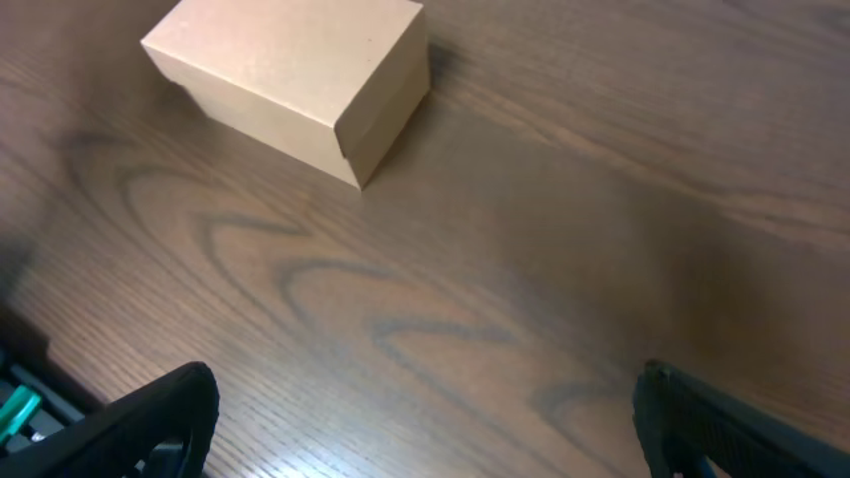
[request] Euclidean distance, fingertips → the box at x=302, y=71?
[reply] The separation between the fingertips and the box at x=302, y=71 measures 29.3 centimeters.
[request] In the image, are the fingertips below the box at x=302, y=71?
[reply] Yes.
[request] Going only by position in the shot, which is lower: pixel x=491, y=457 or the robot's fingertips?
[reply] In the shot, pixel x=491, y=457 appears lower than the robot's fingertips.
